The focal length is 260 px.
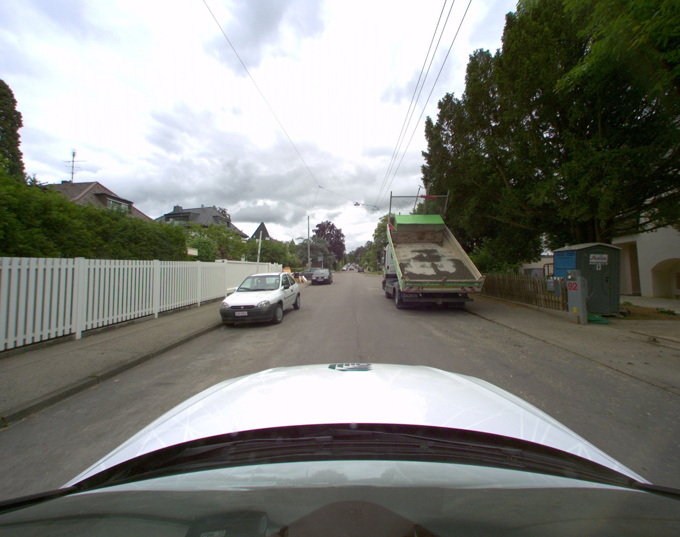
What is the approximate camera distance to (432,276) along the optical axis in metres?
8.54

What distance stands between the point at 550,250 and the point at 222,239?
899 inches

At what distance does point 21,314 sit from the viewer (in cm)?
473

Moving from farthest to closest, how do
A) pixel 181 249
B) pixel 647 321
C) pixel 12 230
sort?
pixel 181 249
pixel 647 321
pixel 12 230

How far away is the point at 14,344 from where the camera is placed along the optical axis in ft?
15.1

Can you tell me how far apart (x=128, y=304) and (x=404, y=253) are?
8528 mm

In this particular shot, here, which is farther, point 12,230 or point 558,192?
point 558,192

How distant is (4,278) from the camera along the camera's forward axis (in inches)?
178

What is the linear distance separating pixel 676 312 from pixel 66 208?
56.7ft

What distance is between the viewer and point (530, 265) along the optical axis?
770 inches

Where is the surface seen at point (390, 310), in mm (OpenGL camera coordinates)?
(1725, -1404, -8915)

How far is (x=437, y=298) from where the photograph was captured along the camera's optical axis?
8.18m

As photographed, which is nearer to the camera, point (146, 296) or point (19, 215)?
point (19, 215)

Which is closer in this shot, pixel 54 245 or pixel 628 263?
pixel 54 245

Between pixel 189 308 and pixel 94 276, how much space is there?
142 inches

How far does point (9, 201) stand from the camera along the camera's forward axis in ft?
15.3

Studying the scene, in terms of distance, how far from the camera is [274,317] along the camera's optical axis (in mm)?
7261

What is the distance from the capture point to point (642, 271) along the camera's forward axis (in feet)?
40.5

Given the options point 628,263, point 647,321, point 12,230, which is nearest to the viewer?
point 12,230

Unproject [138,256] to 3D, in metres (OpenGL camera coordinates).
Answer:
(-5.90, 0.35, -7.85)

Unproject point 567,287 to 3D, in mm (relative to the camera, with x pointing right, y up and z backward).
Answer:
(6258, -496, -7057)

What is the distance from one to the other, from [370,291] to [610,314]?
10007mm

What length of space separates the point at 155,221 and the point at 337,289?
34.5 feet
